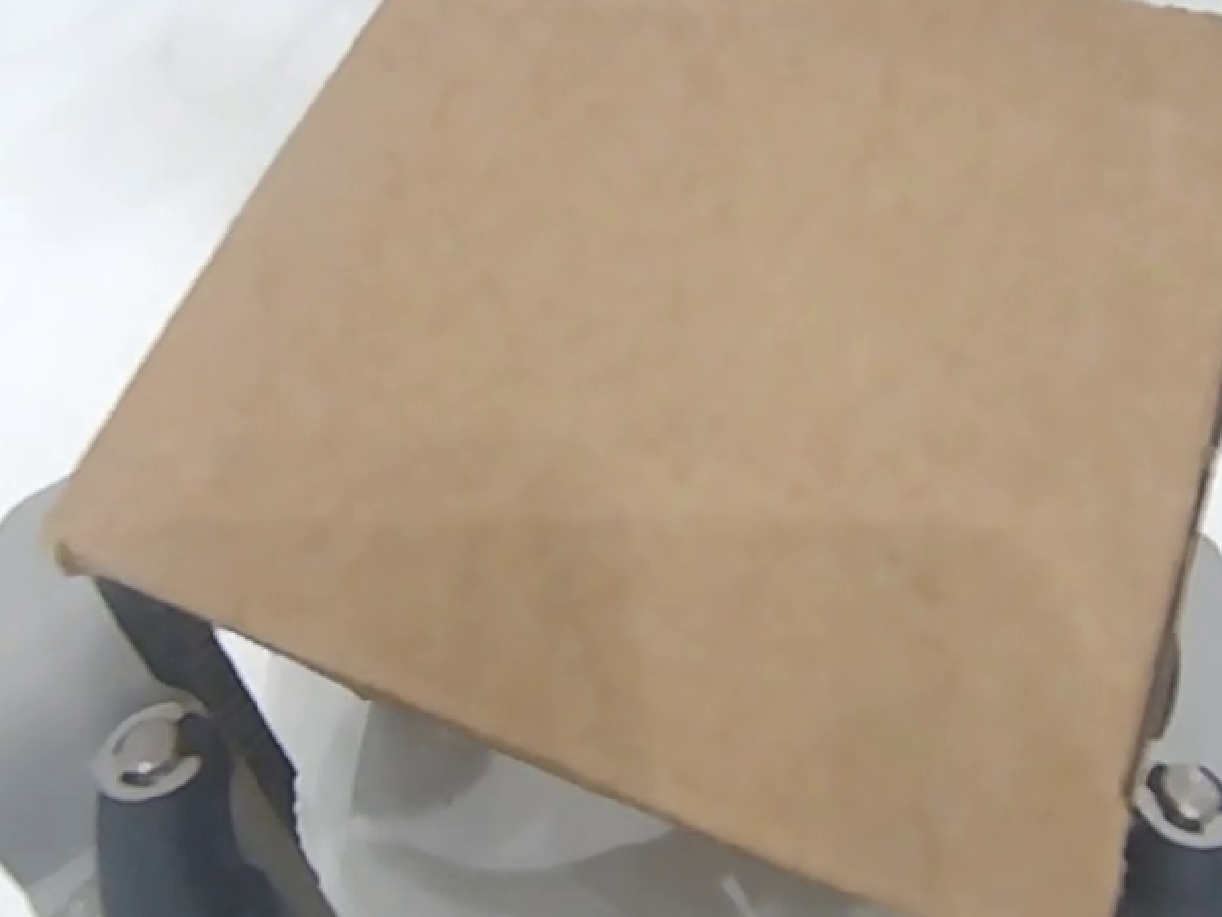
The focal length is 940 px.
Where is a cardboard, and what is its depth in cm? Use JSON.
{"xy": [711, 367], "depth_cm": 7.4}
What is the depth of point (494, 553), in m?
0.070
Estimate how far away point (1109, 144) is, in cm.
8.1
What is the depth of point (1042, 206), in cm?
7.9
